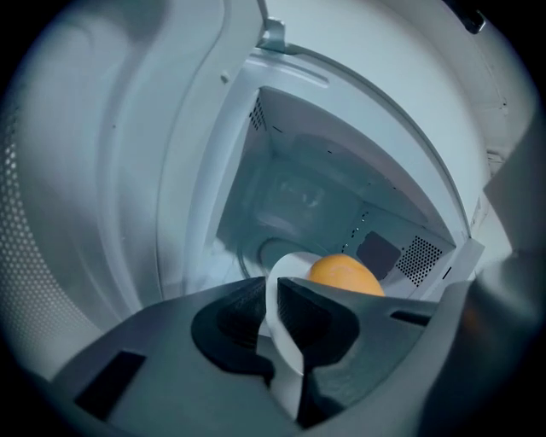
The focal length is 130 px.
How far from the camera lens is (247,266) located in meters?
0.179

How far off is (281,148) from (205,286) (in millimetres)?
244

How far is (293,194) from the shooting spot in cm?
33.3

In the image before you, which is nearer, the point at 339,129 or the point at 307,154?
the point at 339,129

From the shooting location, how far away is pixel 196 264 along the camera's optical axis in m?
0.090

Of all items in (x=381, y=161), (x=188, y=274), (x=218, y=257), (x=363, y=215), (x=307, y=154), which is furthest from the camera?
(x=363, y=215)

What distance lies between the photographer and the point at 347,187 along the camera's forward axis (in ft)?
0.921

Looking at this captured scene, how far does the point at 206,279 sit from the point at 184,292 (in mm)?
35

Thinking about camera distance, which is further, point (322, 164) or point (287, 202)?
point (287, 202)

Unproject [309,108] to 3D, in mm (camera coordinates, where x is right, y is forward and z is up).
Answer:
(20, 56, 59)

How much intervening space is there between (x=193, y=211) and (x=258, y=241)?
7.71 inches

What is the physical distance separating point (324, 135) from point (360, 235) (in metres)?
0.303

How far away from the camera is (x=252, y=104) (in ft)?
0.185

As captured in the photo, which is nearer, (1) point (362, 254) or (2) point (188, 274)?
(2) point (188, 274)

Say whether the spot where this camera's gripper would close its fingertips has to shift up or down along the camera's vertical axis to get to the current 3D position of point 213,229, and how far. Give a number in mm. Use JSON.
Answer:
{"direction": "up", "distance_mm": 43}

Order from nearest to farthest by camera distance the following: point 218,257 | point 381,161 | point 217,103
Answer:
point 217,103
point 381,161
point 218,257

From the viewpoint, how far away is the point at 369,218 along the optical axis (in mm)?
280

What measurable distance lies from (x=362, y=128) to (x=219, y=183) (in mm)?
88

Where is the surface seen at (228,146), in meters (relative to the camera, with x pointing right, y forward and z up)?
(-0.024, 0.063, 0.038)

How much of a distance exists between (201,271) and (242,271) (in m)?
0.066

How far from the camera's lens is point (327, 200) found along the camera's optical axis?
330 mm

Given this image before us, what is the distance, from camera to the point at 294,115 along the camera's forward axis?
0.069 metres

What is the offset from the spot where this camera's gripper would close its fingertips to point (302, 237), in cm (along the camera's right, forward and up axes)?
(7.8, 25.2, -0.7)

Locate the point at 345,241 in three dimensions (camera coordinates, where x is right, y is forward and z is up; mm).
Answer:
(209, 333, -72)

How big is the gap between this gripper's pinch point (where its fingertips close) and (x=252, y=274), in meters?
0.073

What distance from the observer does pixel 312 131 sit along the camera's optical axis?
79mm

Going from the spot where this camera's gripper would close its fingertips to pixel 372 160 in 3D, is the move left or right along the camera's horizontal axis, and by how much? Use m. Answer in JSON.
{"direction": "right", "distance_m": 0.061}
